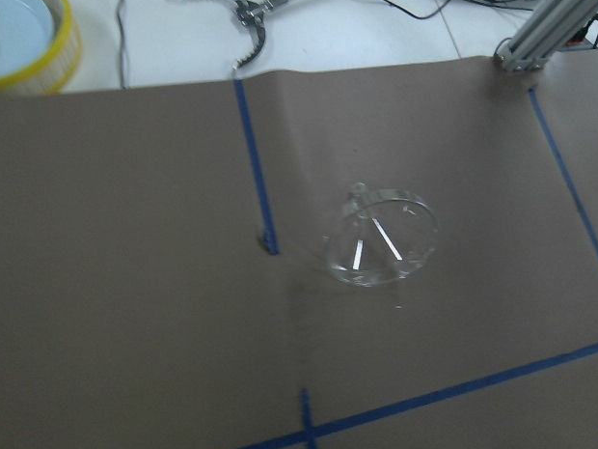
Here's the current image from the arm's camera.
the surface at (496, 312) → the surface at (444, 162) length: 18 centimetres.
distance the surface at (123, 231) to the surface at (225, 294): 12 centimetres.
camera range gap the surface at (444, 162) over the surface at (225, 294): 10 centimetres.
the surface at (307, 350) to the surface at (298, 64) dist: 44 centimetres.
the surface at (581, 228) vs the surface at (298, 64) closest: The surface at (581, 228).
depth at the surface at (307, 350): 44 centimetres.
estimated depth of the surface at (496, 312): 49 centimetres.
